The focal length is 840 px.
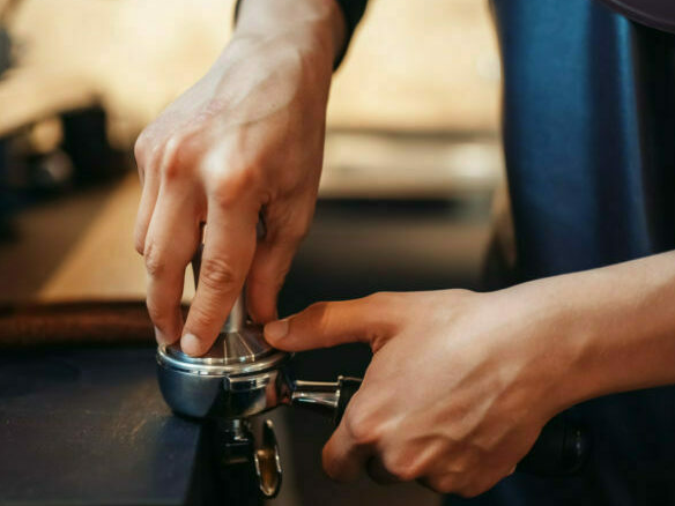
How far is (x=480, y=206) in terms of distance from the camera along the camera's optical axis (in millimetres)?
1314

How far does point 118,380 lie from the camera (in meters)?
0.52

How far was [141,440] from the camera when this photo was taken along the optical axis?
438mm

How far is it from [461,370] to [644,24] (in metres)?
0.28

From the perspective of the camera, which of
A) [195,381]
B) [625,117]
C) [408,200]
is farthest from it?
[408,200]

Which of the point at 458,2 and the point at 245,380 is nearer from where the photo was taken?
the point at 245,380

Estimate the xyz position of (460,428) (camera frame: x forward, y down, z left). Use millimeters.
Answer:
(467, 97, -68)

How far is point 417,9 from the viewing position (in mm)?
1417

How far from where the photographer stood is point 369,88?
1.45 m

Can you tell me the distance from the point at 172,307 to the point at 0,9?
111 centimetres

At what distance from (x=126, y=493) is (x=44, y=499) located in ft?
0.12

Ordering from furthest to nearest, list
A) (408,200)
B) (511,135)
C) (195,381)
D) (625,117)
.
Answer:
(408,200) → (511,135) → (625,117) → (195,381)

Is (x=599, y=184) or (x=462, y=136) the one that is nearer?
(x=599, y=184)

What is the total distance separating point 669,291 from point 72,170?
93cm

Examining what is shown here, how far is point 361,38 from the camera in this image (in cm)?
143

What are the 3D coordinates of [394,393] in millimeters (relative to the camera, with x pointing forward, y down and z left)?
(468, 78, -32)

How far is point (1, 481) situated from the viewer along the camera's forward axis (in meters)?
0.40

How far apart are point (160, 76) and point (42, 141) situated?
0.74 ft

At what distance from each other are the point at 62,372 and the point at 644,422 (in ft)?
1.32

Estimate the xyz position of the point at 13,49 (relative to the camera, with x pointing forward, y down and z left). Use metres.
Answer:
(1.03, -0.25, 0.40)

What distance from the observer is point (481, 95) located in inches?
57.3

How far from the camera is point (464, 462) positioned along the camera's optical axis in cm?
48
